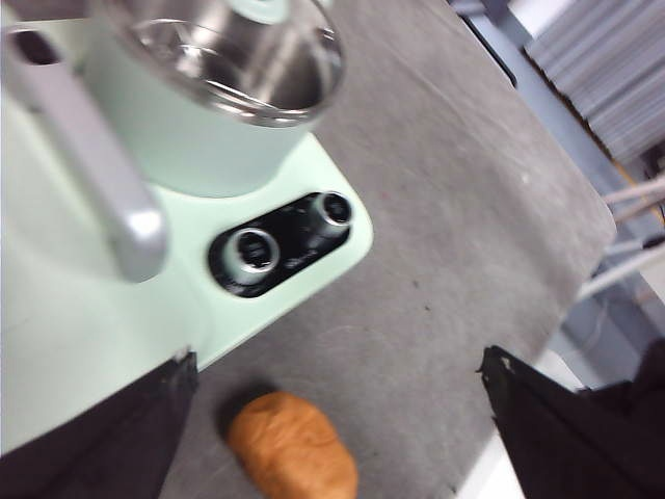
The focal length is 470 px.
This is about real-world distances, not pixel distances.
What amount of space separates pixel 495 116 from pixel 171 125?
606 millimetres

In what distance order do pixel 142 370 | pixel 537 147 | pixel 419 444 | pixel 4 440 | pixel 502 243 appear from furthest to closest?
pixel 537 147, pixel 502 243, pixel 419 444, pixel 142 370, pixel 4 440

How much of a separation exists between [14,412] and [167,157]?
0.521 feet

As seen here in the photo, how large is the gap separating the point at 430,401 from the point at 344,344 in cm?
9.7

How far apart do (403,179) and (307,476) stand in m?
0.35

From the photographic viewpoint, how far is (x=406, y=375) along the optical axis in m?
0.42

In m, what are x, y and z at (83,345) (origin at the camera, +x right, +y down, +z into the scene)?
(-0.118, 0.044, 0.218)

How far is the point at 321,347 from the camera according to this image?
390 mm

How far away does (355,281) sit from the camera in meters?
0.44

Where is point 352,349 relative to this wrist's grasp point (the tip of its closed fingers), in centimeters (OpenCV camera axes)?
(1.0, 5.6, 28.2)

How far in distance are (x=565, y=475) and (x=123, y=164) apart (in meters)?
0.22

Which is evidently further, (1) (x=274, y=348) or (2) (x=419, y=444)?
(2) (x=419, y=444)

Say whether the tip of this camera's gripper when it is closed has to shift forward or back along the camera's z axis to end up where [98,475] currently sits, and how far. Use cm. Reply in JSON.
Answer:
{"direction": "back", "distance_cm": 4.1}

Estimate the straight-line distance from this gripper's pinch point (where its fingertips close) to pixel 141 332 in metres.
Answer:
0.15

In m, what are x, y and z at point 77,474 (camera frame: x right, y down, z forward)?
(-0.043, 0.036, 0.077)

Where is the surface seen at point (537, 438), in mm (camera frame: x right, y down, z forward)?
(39, 37, 94)

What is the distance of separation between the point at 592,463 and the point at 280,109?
9.40 inches

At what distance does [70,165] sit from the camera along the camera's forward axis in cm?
24.1

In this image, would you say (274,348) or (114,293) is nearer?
(114,293)

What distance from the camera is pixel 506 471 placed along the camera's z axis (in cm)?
43.3

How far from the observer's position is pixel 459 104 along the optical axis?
708mm

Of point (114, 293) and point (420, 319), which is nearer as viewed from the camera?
point (114, 293)

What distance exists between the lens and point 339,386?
0.38 m

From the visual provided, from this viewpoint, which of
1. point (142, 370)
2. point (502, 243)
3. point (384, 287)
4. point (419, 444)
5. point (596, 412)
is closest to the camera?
point (596, 412)

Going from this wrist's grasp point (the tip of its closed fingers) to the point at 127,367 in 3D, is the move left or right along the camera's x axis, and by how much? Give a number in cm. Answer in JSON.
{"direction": "left", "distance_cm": 10.2}

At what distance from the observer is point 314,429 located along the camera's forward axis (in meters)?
0.32

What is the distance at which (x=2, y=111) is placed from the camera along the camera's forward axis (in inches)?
9.70
